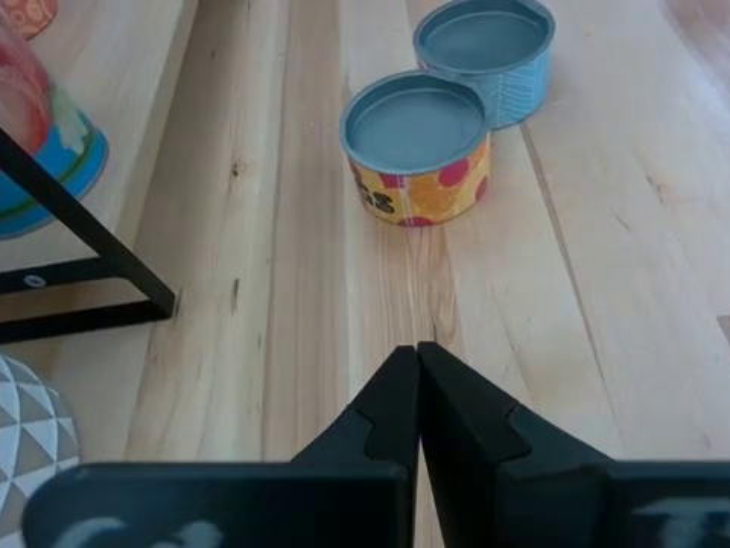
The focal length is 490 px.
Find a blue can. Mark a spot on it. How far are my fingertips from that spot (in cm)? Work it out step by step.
Where the fingertips would meet: at (413, 365), depth ~ 11.0 cm
Blue can: at (482, 38), depth ~ 23.9 cm
Ahead = object depth - fingertip depth = 23.9 - 11.0 = 12.9 cm
Right of the fingertips ~ 4.6 cm
Down from the fingertips ~ -13.6 cm
Total distance = sqrt(ahead**2 + right**2 + down**2) = sqrt(12.9**2 + 4.6**2 + (-13.6)**2) = 19.3 cm
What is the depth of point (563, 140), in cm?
22.9
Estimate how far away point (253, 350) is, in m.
0.200
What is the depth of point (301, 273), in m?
0.216
